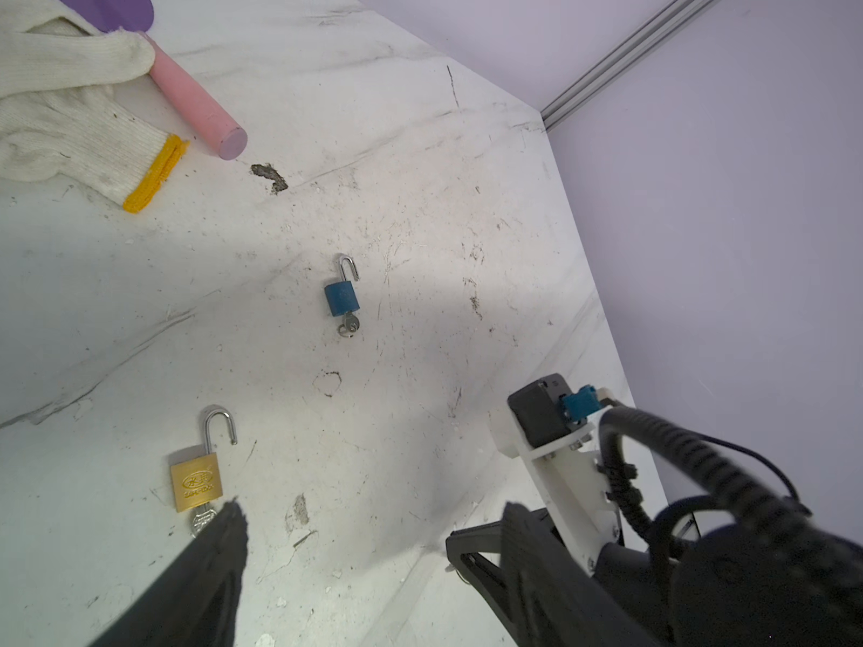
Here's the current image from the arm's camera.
If something is placed just right of the brass padlock at x=197, y=481 in the picture, is it on the side of the brass padlock at x=197, y=481 that faces the blue padlock at x=340, y=297?
1) yes
2) no
1
After rotating the picture half a turn, is the brass padlock at x=197, y=481 on the left or right of the blue padlock at x=340, y=297?
1) left
2) right
2
